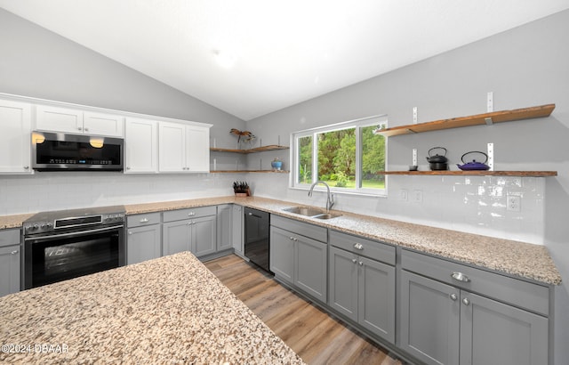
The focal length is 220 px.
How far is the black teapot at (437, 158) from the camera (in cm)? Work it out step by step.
Opposite edges: (437, 146), (437, 170)
Real span ≈ 20.9 cm
Apparent span = 170 − 146 = 24 px
Distance = focal length × real span ÷ apparent span = 220 × 20.9 ÷ 24 = 191.6 cm
